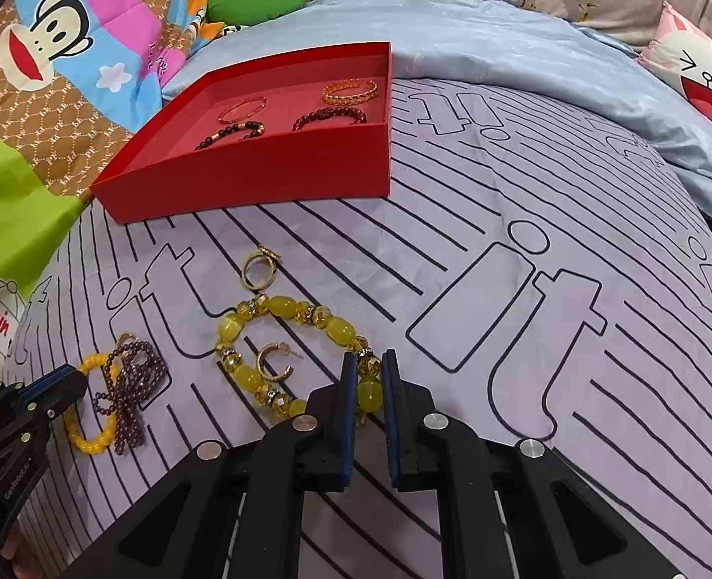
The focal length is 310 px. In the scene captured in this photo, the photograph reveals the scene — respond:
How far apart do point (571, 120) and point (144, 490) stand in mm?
452

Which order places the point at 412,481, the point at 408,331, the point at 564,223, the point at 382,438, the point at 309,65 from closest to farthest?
the point at 412,481, the point at 382,438, the point at 408,331, the point at 564,223, the point at 309,65

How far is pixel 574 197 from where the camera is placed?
169mm

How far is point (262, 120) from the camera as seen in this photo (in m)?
0.273

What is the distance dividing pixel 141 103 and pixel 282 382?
489 millimetres

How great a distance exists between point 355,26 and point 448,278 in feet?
1.678

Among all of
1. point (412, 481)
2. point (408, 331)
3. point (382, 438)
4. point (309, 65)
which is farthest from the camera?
point (309, 65)

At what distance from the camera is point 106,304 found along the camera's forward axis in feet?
0.549

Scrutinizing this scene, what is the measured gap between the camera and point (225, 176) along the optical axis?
17.2cm

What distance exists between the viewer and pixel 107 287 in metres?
0.176

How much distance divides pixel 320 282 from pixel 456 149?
14.5cm

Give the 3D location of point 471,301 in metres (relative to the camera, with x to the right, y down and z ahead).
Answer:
(0.054, 0.006, 0.138)

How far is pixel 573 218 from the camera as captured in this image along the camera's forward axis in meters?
0.159

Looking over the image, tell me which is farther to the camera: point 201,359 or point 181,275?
point 181,275

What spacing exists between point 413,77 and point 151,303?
35.1cm

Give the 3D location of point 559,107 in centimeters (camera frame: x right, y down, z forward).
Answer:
(22.7, -20.6, 25.1)

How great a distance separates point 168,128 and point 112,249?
0.504ft

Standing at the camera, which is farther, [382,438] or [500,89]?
[500,89]

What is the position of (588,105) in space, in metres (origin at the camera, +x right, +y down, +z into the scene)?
(0.279, -0.224, 0.248)

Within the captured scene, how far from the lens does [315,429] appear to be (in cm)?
7.7

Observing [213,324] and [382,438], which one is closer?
[382,438]

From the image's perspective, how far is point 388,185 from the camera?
0.570 ft

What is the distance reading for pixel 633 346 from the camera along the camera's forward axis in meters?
0.109
